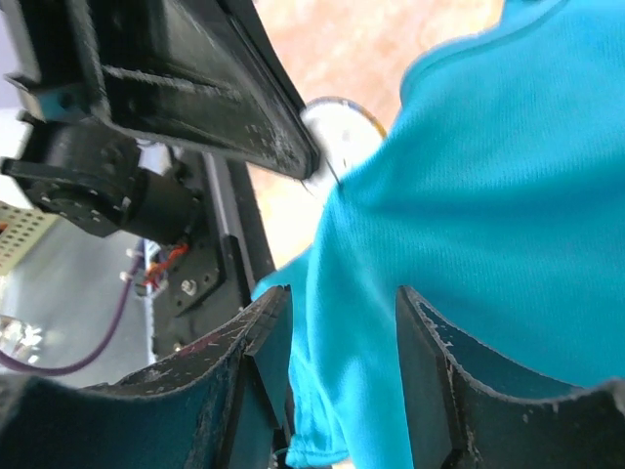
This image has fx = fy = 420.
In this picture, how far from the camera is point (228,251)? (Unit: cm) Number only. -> 38.9
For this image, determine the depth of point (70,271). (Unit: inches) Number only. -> 24.3
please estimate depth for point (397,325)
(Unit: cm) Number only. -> 14.4
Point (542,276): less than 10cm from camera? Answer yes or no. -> no
